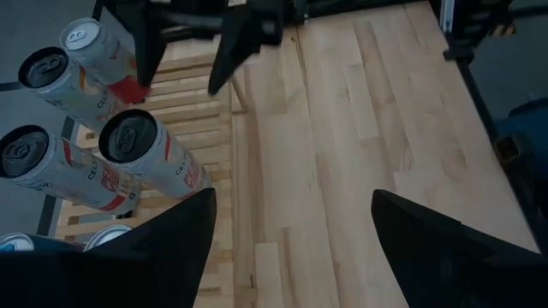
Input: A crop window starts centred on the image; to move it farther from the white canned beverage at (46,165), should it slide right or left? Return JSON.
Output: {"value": "right"}
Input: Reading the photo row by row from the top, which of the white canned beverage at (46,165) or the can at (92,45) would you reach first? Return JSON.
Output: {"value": "the can"}
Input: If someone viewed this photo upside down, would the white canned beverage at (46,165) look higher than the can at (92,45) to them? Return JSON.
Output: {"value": "yes"}
